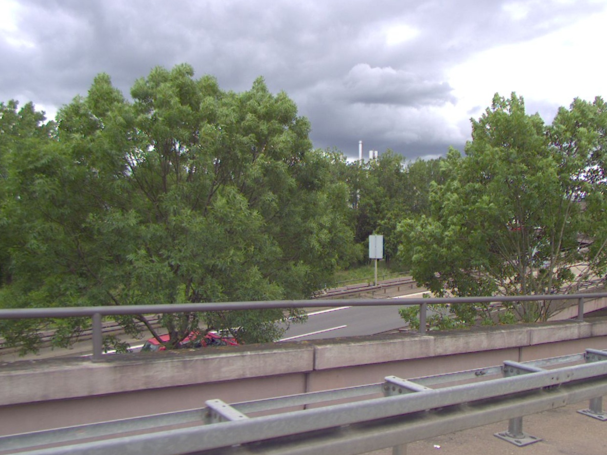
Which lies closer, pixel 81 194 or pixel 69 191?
pixel 69 191

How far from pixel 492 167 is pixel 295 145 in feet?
17.9

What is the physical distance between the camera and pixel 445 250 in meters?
13.1

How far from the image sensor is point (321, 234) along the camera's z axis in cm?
1020

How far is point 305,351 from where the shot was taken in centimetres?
1771

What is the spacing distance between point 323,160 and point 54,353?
53.4 ft

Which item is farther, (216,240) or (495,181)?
(495,181)

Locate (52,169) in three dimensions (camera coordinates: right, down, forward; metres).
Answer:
(-4.39, -0.97, 8.87)

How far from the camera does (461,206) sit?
12.4 m

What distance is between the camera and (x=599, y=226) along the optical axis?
1353cm

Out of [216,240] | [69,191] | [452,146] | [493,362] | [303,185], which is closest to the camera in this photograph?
[493,362]

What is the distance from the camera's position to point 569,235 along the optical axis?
13717mm

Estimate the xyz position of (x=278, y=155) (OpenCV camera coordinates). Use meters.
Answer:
(-0.46, -1.26, 9.43)

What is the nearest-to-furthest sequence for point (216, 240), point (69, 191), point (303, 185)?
point (216, 240), point (69, 191), point (303, 185)

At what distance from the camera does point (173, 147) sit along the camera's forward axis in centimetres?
1112

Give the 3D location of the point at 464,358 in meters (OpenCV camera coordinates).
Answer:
(1.69, 1.32, 5.28)

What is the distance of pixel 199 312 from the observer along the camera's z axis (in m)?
8.00

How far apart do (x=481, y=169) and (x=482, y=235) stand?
1.68 m

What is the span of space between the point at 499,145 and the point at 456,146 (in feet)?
5.54

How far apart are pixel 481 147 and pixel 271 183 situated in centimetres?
556

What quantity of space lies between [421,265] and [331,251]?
4108mm

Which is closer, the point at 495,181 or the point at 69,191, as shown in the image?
the point at 69,191

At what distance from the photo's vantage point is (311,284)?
1165 cm
